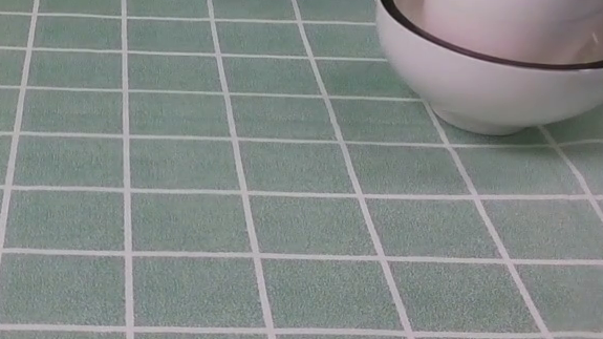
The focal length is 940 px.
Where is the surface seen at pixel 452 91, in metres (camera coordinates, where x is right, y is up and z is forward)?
(0.061, 0.032, 0.404)

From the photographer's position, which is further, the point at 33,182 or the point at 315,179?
the point at 315,179

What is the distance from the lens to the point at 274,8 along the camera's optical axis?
52.3 centimetres

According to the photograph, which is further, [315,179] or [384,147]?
[384,147]

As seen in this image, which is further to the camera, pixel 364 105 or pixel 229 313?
pixel 364 105

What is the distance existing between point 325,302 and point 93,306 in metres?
0.08

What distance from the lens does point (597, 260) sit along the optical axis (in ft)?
1.24

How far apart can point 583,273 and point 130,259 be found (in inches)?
6.57

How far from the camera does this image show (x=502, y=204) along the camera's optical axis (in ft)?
1.31

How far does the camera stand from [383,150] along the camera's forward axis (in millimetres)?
419

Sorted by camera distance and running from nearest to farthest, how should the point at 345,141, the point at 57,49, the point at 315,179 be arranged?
the point at 315,179
the point at 345,141
the point at 57,49

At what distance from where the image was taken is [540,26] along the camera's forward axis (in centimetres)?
39.8

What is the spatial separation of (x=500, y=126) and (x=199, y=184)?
13.9cm

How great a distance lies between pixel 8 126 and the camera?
1.291 ft

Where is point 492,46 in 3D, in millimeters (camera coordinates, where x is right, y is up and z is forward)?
(77, 50, 406)

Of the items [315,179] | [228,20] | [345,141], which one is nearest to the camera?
[315,179]

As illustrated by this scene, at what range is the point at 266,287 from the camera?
1.097 feet

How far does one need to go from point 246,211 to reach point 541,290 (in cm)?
11.0

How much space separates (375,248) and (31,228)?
129 mm

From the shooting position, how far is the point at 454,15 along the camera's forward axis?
16.09 inches

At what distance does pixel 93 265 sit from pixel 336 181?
0.372 feet

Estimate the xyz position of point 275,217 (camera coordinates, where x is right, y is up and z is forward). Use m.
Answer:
(-0.010, -0.019, 0.369)

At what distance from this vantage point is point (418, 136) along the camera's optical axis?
1.421 ft
